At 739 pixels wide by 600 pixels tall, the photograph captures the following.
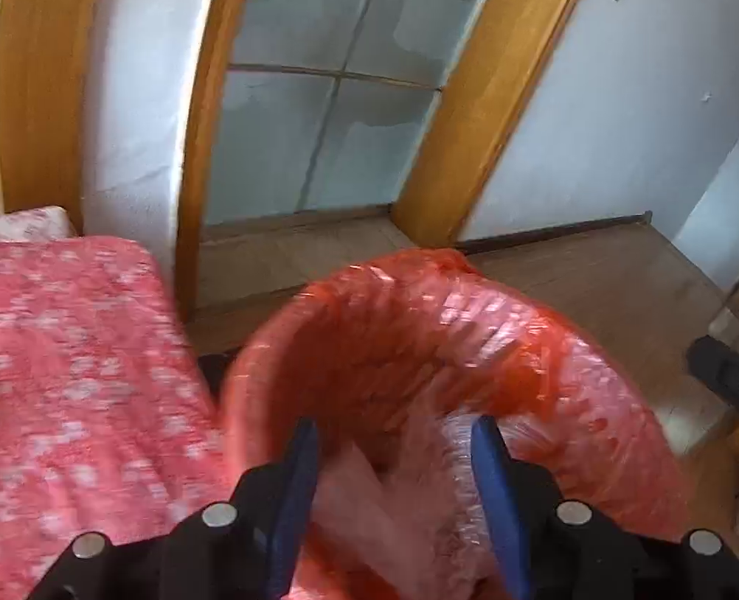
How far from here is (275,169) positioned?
4.424ft

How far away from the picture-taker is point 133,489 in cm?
15.7

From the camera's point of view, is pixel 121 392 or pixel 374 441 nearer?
pixel 121 392

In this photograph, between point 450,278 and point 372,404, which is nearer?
point 450,278

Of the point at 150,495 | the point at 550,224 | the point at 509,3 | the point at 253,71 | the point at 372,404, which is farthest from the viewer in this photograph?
the point at 550,224

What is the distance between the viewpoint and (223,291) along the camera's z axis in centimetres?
123.5

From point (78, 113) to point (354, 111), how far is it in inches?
36.61

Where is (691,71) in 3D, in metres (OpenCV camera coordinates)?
(1.840, -1.372, 1.895)

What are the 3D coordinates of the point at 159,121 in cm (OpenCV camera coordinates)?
(-38.2, -32.5, 71.4)

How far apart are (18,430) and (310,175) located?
137.9 centimetres

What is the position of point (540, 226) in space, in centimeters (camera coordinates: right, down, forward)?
(83.0, -36.4, 208.1)

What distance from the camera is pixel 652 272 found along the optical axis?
2.585m

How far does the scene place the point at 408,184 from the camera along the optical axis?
5.536 feet

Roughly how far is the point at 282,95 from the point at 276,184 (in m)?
0.308

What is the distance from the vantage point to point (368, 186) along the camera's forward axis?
164.5 centimetres

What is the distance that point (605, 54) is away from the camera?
136.5cm

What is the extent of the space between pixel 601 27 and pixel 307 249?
1320mm

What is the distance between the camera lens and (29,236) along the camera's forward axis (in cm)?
50.9

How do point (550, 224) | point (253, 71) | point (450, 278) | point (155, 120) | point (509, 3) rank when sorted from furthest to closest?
point (550, 224) > point (509, 3) > point (253, 71) > point (155, 120) > point (450, 278)

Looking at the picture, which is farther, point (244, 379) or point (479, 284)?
point (479, 284)

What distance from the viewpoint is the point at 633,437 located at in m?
0.275

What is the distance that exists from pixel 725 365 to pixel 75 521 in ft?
0.888

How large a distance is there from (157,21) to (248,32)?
448 mm
